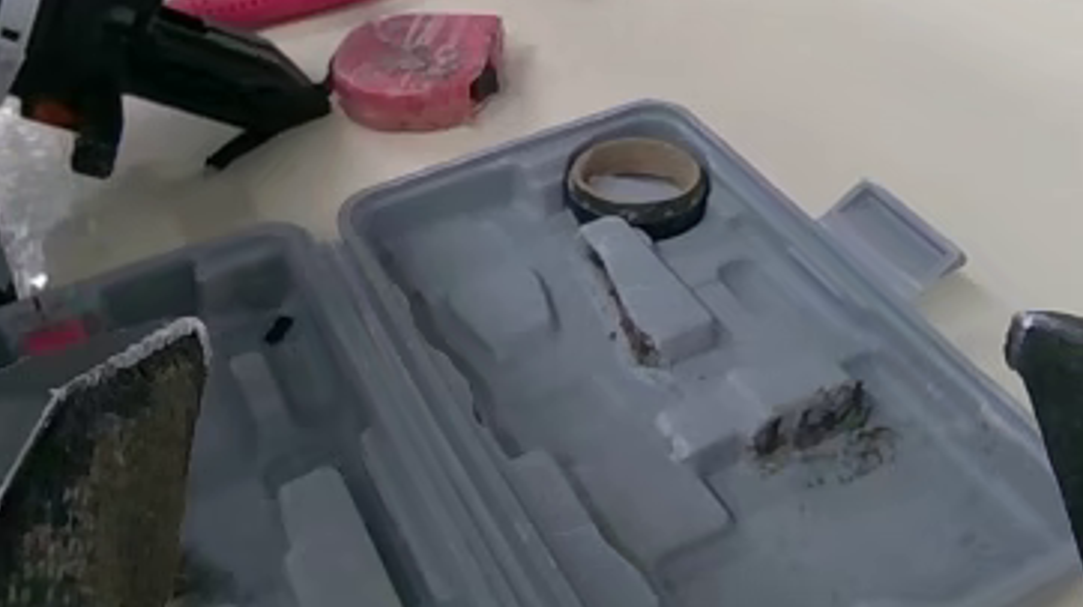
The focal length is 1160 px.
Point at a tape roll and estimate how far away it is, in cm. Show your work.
Location: (632, 156)
Endpoints: (570, 166), (706, 202)
Apparent size = sqrt((706 - 570)^2 + (202 - 166)^2) = 141 px
Real size ≈ 4.3 cm
Distance from the camera = focal length * real size / apparent size = 1160 * 4.3 / 141 = 35.4 cm
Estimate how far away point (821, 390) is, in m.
0.28
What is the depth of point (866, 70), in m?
0.41
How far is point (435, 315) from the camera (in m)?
0.33
